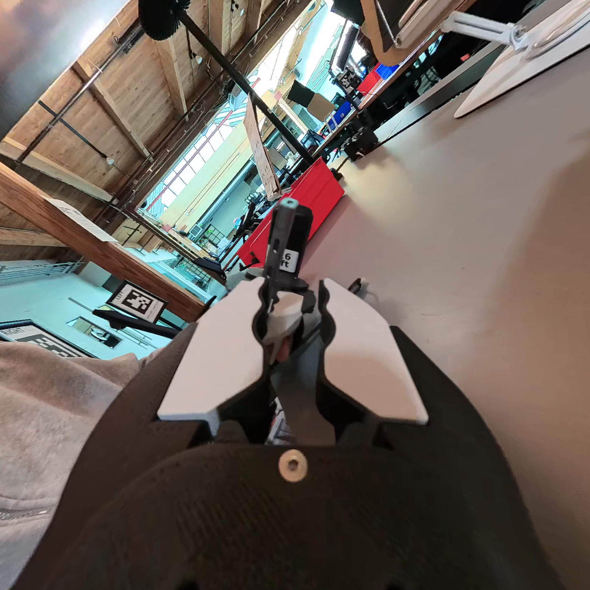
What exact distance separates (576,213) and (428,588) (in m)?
0.218

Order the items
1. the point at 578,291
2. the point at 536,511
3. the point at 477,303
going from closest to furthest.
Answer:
the point at 536,511
the point at 578,291
the point at 477,303

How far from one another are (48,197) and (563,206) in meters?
2.429

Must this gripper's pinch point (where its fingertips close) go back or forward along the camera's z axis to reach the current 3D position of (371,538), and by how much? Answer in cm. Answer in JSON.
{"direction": "back", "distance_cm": 10.4}

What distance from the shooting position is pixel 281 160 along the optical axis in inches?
152.83

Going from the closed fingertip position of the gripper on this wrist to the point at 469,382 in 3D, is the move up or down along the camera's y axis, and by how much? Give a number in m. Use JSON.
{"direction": "down", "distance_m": 0.057}

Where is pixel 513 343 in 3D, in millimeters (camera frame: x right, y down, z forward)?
(121, 27, 138)

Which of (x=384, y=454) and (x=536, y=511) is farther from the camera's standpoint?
(x=536, y=511)

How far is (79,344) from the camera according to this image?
388.0 cm

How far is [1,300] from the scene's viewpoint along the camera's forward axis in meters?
3.475

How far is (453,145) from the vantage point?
34.1 centimetres

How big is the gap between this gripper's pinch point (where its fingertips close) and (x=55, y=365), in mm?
343

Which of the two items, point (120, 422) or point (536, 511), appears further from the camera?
point (536, 511)

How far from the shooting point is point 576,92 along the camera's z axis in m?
0.223

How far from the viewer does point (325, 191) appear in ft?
1.956

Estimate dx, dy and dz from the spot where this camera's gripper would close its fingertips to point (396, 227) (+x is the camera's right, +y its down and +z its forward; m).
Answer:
(0.132, -0.080, 0.175)

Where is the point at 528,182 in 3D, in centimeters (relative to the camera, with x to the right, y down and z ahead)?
(18.9, -9.1, 20.0)

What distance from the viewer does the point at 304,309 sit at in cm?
22.0

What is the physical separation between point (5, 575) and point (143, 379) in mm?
198

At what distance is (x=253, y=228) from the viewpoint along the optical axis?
1.135 meters

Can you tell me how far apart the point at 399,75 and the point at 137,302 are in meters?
2.310

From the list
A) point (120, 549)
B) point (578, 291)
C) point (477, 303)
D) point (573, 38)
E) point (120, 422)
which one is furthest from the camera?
point (573, 38)

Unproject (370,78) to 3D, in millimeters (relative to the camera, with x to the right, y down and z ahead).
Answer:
(685, -1968, 2247)

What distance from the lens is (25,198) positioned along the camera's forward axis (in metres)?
1.575

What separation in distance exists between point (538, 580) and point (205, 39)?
2.123 metres

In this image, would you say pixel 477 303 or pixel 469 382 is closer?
pixel 469 382

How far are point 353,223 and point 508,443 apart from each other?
39.0 cm
